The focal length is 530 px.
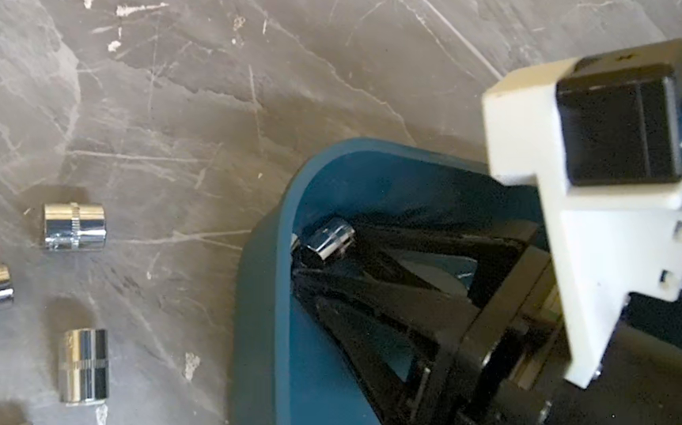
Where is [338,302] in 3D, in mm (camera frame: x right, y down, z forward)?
(-3, 36, 238)

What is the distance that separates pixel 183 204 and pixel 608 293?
6.24 inches

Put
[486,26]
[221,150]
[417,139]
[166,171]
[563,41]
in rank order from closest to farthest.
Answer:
1. [166,171]
2. [221,150]
3. [417,139]
4. [486,26]
5. [563,41]

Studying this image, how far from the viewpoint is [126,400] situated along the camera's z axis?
0.668ft

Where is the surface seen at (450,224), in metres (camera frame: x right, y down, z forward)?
(0.048, 0.005, 0.285)

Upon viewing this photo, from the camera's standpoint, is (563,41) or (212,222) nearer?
(212,222)

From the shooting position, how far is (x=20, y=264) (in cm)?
19.0

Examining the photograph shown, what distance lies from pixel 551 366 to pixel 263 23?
8.15 inches

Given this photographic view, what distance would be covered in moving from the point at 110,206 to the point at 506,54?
0.301 m

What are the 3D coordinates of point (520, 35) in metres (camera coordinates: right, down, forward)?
(0.118, -0.117, 0.428)

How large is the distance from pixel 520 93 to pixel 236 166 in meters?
0.141

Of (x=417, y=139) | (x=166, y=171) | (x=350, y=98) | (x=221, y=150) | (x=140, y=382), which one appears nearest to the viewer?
(x=140, y=382)

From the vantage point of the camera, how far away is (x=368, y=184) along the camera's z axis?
0.784ft

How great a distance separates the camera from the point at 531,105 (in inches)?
6.31

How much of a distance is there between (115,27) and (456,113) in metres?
0.217

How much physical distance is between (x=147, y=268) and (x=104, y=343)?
41 millimetres

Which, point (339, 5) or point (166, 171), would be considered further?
point (339, 5)

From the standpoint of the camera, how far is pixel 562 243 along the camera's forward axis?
171 millimetres

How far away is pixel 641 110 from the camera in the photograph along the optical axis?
6.18 inches

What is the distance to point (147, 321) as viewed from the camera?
0.217m

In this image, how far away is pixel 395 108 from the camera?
0.338 metres

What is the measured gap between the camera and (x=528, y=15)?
441 mm
